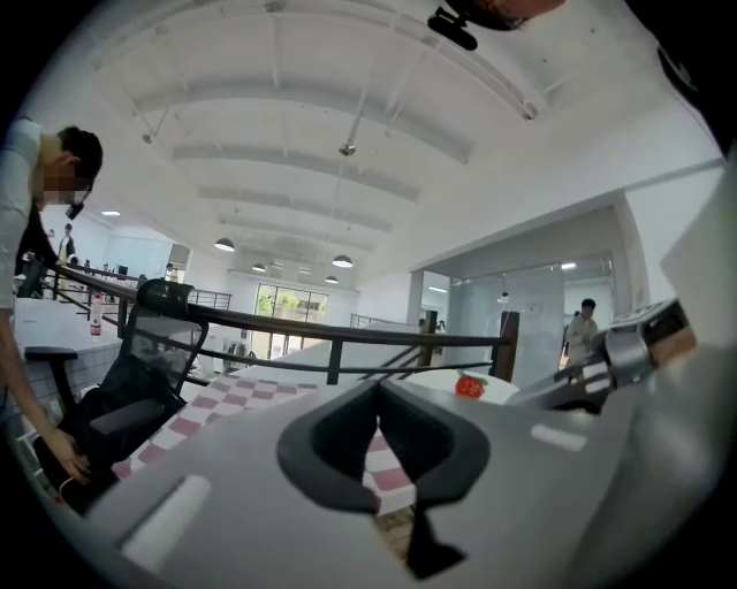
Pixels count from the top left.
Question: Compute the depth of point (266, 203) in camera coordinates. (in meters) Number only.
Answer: 3.61

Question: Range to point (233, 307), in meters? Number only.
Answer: 5.18

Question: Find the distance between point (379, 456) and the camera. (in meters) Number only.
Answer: 0.36

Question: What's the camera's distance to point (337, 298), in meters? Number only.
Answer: 6.06

